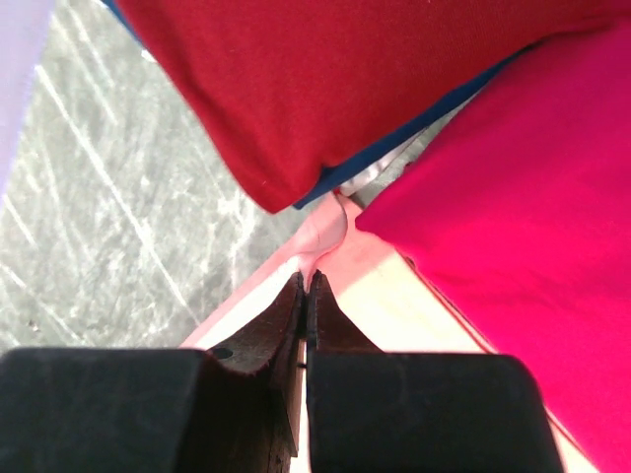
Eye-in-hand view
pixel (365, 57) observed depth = 5.5 inches
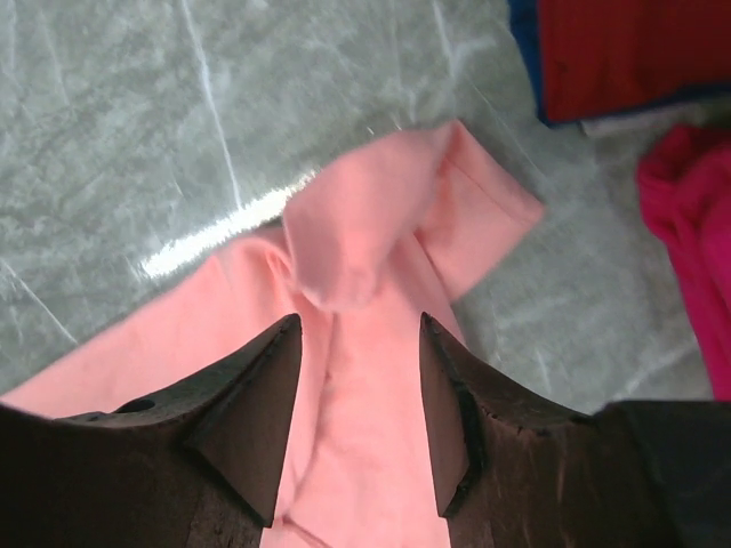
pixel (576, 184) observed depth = 8.6 inches
